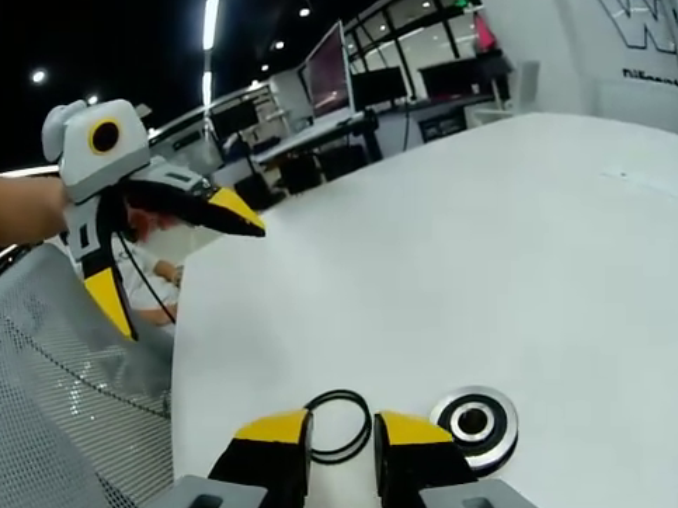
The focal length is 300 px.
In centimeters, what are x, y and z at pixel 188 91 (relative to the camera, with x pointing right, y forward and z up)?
(-233.7, 368.7, 253.7)

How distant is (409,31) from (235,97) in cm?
282.3

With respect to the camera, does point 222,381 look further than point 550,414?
Yes

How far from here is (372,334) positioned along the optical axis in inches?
7.79

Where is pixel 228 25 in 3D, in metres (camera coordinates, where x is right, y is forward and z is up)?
(-1.314, 2.549, 2.702)

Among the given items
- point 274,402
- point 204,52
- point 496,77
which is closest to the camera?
point 274,402

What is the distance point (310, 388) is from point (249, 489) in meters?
0.122

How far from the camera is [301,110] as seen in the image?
13.572 feet

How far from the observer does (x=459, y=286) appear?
21.0 centimetres

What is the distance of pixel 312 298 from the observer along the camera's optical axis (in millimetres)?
261

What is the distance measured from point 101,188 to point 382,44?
4478 millimetres

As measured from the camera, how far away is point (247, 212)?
0.193 metres

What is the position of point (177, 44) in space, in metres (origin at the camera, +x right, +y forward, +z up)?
(-1.870, 2.408, 2.443)

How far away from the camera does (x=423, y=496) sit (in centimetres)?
4.4

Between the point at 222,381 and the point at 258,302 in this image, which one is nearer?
the point at 222,381

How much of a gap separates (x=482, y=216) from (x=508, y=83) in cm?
221.3

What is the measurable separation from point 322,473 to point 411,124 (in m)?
2.116

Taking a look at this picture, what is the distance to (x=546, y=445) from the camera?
90 millimetres

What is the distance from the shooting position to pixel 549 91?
142.9cm

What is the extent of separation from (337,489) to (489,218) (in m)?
0.278

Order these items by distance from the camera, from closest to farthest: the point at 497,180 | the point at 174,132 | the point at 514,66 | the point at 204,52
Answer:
1. the point at 497,180
2. the point at 514,66
3. the point at 204,52
4. the point at 174,132

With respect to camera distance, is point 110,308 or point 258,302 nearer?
point 110,308

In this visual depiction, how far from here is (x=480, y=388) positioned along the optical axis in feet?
0.380
